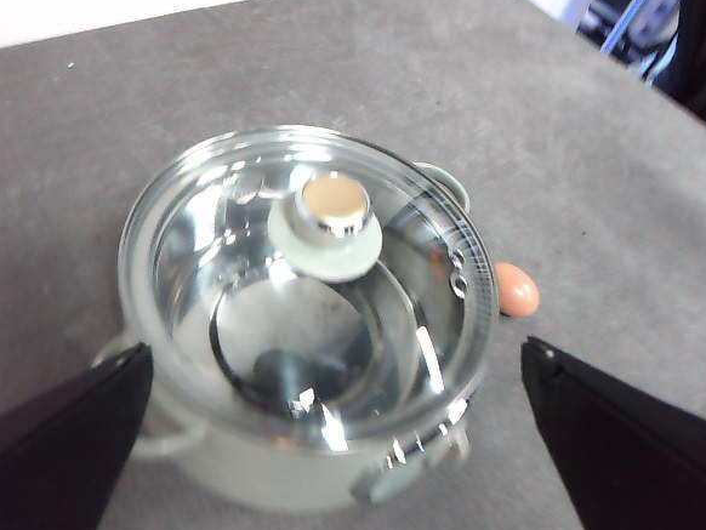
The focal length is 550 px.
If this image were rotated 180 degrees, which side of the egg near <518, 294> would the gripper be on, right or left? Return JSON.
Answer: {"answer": "right"}
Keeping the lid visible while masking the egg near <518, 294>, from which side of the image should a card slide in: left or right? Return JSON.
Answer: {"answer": "right"}
